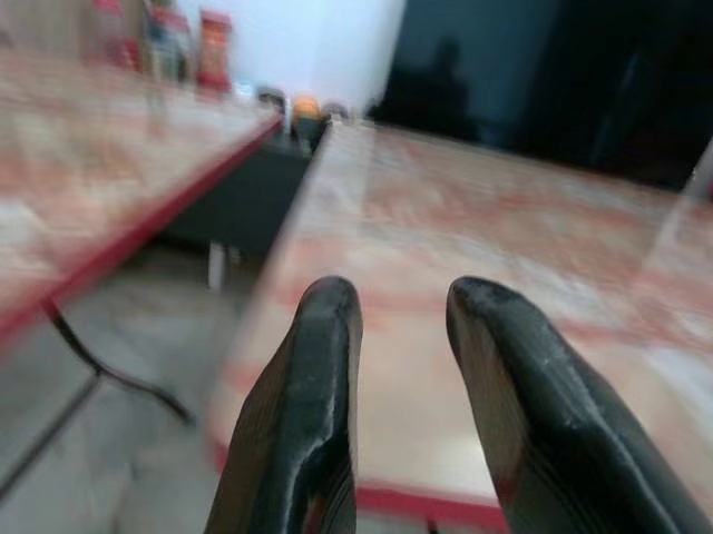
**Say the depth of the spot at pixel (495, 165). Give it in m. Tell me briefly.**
Depth: 0.805 m.

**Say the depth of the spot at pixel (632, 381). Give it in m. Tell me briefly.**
Depth: 0.249 m.

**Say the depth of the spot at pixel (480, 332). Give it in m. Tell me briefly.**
Depth: 0.078 m.

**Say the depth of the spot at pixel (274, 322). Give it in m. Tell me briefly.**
Depth: 0.243 m.

